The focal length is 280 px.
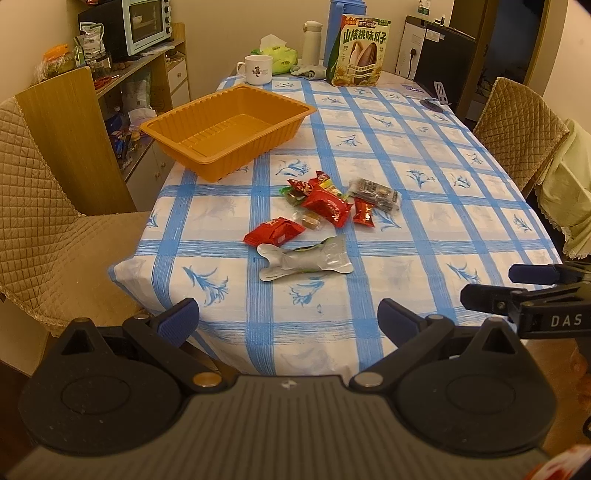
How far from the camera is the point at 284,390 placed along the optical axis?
0.184 ft

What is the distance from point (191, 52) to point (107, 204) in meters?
1.010

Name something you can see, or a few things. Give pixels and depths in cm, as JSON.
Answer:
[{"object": "snacks", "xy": [324, 211], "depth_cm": 38.2}, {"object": "empty orange tray", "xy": [229, 126], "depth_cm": 55.6}]

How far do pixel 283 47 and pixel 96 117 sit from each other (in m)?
0.666

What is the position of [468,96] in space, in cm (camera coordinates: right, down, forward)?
(199.0, -150.7, 227.9)

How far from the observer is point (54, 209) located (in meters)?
0.672

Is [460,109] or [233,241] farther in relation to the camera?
[460,109]

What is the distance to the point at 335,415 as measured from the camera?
1.88 inches

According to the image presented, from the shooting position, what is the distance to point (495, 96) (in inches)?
33.87

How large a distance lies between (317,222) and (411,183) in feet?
0.731

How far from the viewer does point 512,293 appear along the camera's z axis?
0.424 feet

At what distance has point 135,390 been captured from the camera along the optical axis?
49 millimetres

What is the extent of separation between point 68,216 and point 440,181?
3.651 feet

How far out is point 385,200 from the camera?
0.401m

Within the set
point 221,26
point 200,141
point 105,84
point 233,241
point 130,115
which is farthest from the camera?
point 221,26

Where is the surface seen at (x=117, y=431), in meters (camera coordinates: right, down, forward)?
(-0.034, 0.040, 0.036)

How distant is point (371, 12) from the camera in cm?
107.8

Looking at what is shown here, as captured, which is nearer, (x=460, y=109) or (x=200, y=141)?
(x=200, y=141)
